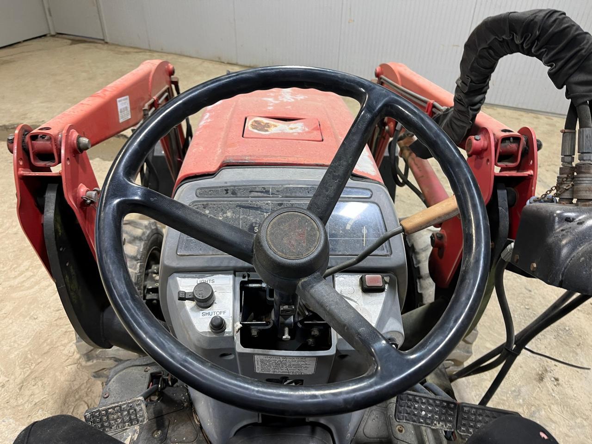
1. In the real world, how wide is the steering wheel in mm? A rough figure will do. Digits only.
377
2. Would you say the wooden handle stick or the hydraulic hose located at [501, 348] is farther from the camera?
hydraulic hose
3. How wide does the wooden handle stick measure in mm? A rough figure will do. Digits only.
21
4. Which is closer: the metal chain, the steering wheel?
steering wheel
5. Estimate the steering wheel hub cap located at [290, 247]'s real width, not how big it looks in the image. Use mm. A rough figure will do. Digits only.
80
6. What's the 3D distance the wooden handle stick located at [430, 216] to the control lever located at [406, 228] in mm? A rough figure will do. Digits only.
32
